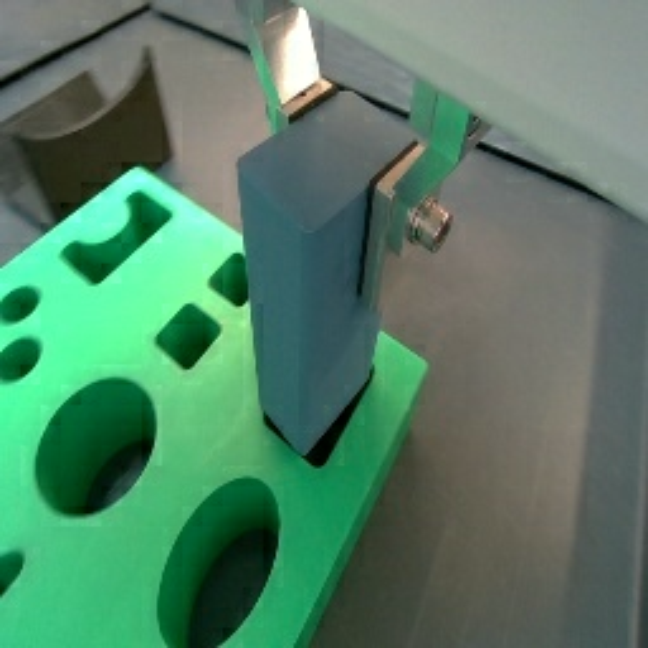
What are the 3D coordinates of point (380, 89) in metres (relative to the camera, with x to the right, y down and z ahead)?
(0.070, -0.192, 0.426)

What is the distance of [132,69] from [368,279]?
0.46 meters

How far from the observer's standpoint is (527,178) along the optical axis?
0.37 meters

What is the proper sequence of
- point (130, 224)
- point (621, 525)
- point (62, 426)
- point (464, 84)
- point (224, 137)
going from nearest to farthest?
point (464, 84) → point (62, 426) → point (621, 525) → point (130, 224) → point (224, 137)

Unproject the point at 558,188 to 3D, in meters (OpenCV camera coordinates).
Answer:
(0.221, -0.095, 0.360)

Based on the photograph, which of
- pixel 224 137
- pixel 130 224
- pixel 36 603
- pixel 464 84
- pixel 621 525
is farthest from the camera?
pixel 224 137

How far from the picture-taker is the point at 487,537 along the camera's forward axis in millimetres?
209

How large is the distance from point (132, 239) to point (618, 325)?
34.3 cm

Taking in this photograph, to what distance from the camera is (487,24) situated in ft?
0.20

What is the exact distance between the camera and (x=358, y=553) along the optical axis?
0.20 meters

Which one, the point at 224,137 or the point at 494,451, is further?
the point at 224,137

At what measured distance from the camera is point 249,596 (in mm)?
193

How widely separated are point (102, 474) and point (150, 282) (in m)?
0.09

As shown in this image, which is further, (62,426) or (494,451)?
(494,451)

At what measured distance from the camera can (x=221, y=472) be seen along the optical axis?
6.83 inches

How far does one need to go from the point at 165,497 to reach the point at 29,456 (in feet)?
0.22

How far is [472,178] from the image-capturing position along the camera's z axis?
365 mm

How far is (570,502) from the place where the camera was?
219 millimetres

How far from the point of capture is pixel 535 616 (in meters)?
0.19

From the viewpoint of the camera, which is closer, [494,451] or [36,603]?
[36,603]

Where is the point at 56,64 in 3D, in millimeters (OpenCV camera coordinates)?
(-306, -232, 462)

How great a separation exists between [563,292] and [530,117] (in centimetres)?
27.8

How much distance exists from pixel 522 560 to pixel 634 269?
0.716 ft
